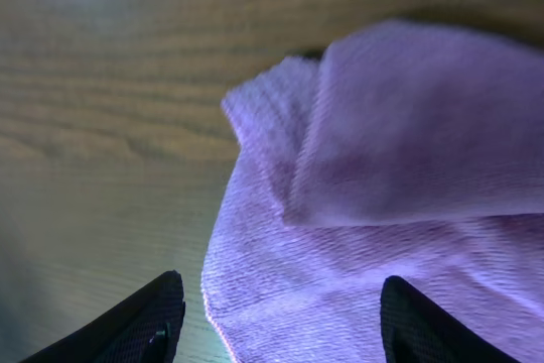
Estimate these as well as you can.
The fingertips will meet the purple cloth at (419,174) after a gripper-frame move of 0.056 m to the right, 0.018 m up and 0.051 m forward.
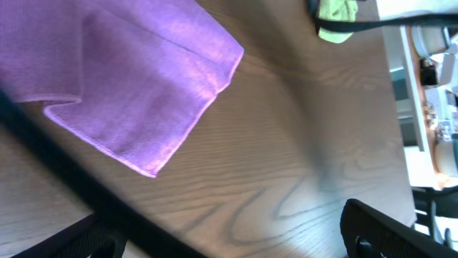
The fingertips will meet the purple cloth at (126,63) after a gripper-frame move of 0.113 m to the left, 0.026 m up and 0.185 m forward.
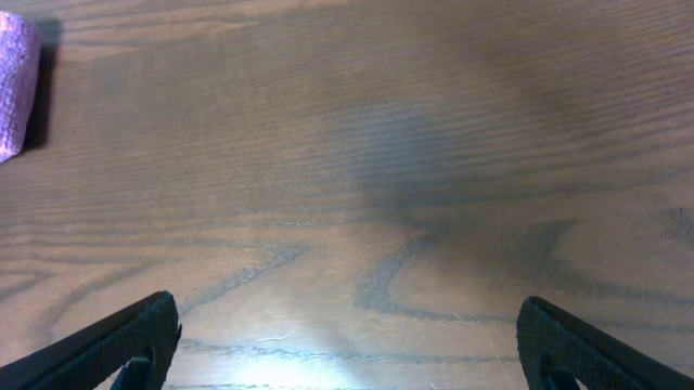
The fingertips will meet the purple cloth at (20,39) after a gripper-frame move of 0.266 m to the left, 0.067 m up and 0.238 m forward.
